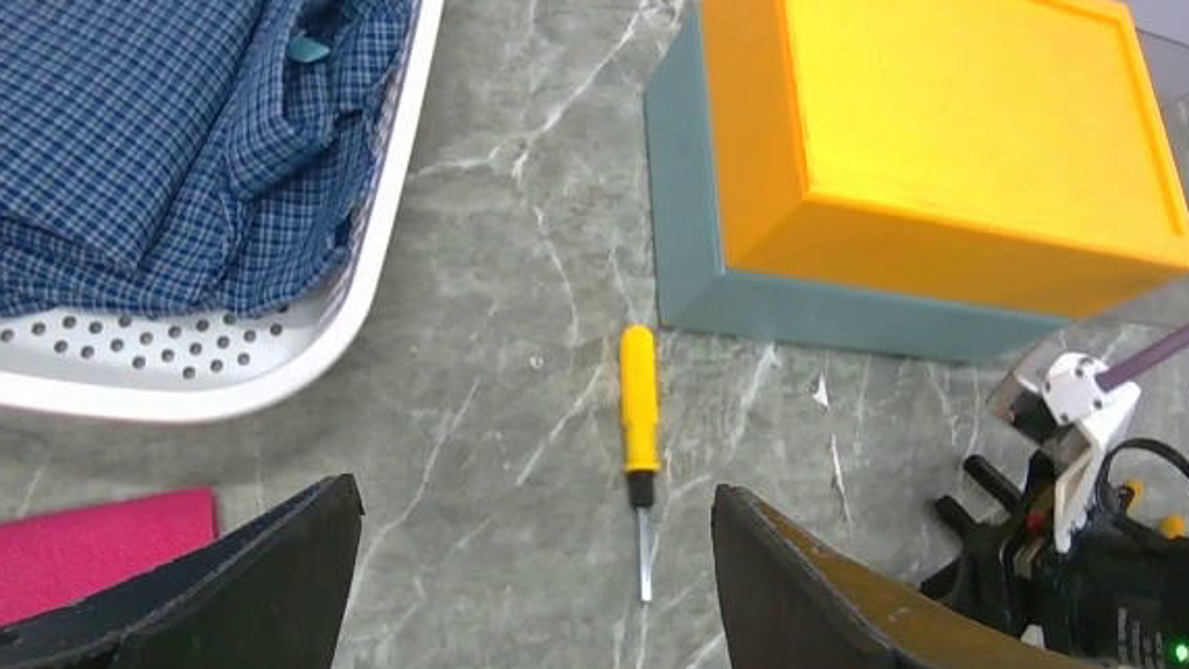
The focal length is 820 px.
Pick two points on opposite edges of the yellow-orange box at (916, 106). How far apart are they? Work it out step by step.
Actual span ≈ 23.9 cm
Endpoints: (709, 77), (1166, 143)
Apparent span = √((1166 − 709)² + (143 − 77)²) = 462 px
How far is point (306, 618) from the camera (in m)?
0.12
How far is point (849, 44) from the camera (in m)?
0.36
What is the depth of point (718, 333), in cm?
46.7
